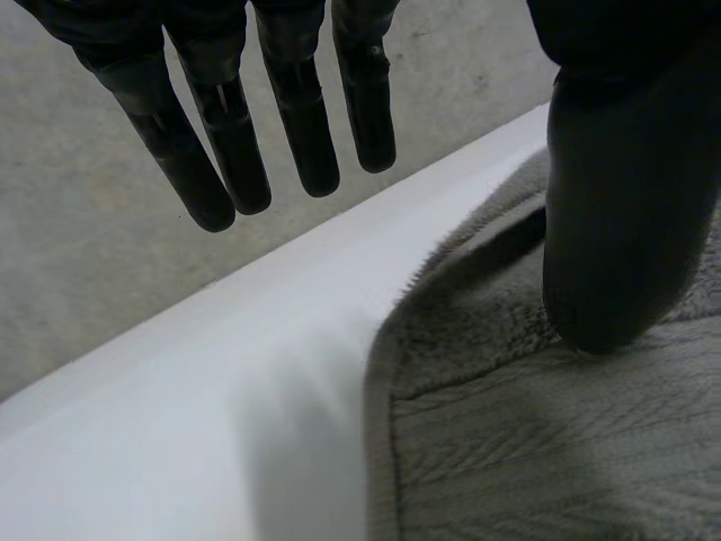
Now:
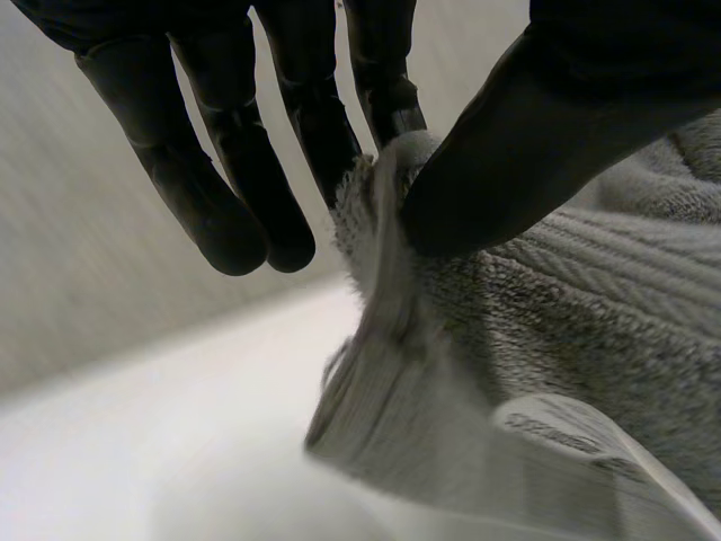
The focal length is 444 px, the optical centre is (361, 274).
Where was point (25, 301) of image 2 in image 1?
[174, 208]
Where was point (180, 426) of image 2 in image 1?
[359, 274]
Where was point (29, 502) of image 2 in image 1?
[242, 349]
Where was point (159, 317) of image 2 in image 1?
[292, 211]
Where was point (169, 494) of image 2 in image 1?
[379, 315]
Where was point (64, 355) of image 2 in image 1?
[216, 257]
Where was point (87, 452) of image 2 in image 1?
[275, 311]
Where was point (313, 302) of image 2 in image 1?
[443, 170]
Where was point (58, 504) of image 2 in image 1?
[270, 345]
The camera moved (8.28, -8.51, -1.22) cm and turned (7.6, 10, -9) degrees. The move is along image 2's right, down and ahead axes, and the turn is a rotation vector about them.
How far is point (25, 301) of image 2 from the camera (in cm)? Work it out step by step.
Match in image 1: (174, 208)
Lens distortion: small
With the camera's turn undone = (174, 208) rotated by (-7.6, -10, 9) degrees = (88, 227)
Shift in y = 227 − 301 = -74 px
Pixels from centre = 227 − 274 = -47 px
Depth = (focal length × move down − pixels from centre × move ahead) / shift = (444 × (-8.51) − (-47) × (-1.22)) / (-74) = (-3778.44 − 57.34) / (-74) = -3835.78 / (-74) = 51.8 cm
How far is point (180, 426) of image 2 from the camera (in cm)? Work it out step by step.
Match in image 1: (359, 274)
Lens distortion: small
With the camera's turn undone = (359, 274) rotated by (-7.6, -10, 9) degrees = (276, 327)
Shift in y = 327 − 426 = -99 px
Pixels from centre = 327 − 274 = 53 px
Depth = (focal length × move down − pixels from centre × move ahead) / shift = (444 × (-8.51) − 53 × (-1.22)) / (-99) = (-3778.44 − (-64.66)) / (-99) = -3713.78 / (-99) = 37.5 cm
